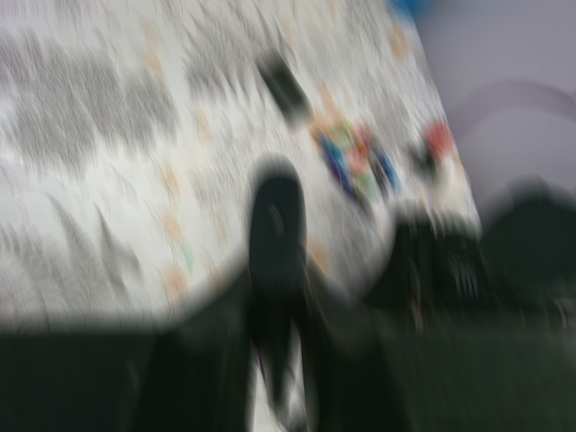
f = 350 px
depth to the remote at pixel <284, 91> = 36.5 cm
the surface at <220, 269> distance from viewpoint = 28.5 cm
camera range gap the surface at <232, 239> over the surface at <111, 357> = 26.7 cm
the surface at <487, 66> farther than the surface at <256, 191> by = 52.7 cm
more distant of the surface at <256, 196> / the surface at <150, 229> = the surface at <150, 229>
